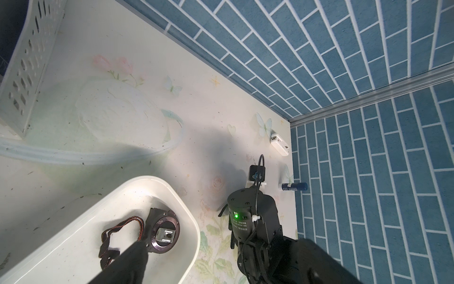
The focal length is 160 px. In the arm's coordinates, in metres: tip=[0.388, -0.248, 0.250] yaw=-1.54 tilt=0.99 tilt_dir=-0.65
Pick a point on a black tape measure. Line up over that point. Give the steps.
Black tape measure: at (163, 230)
Going straight down, the gripper lands at: (123, 211)
Offset right in the picture ≈ 0.055 m
Offset up in the picture ≈ -0.031 m
Picture right, in the arm's axes = (cos(yaw), sin(yaw)) = (cos(-1.54), sin(-1.54)) = (0.031, -1.000)
Picture up, in the arm's axes = (-sin(yaw), cos(yaw)) = (1.000, 0.031)
Move = offset right * picture right + offset up * picture up = 0.055 * (0.031, -1.000) + (-0.031) * (1.000, 0.031) = (-0.029, -0.056) m
New position = tip + move = (0.388, -0.248) + (-0.029, -0.056) = (0.359, -0.304) m
Distance to move = sqrt((-0.029)^2 + (-0.056)^2) = 0.063 m
Lined up to begin with (within 0.02 m)? 0.063 >= 0.02, so no
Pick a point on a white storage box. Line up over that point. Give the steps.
White storage box: at (73, 246)
Going straight down, the gripper lands at: (123, 211)
Offset right in the picture ≈ -0.056 m
Offset up in the picture ≈ -0.038 m
Picture right, in the arm's axes = (cos(yaw), sin(yaw)) = (cos(-1.54), sin(-1.54)) = (0.031, -1.000)
Picture up, in the arm's axes = (-sin(yaw), cos(yaw)) = (1.000, 0.031)
Move = offset right * picture right + offset up * picture up = -0.056 * (0.031, -1.000) + (-0.038) * (1.000, 0.031) = (-0.040, 0.055) m
New position = tip + move = (0.388, -0.248) + (-0.040, 0.055) = (0.348, -0.193) m
Distance to move = sqrt((-0.040)^2 + 0.055^2) = 0.068 m
Lined up to begin with (within 0.02 m)? 0.068 >= 0.02, so no
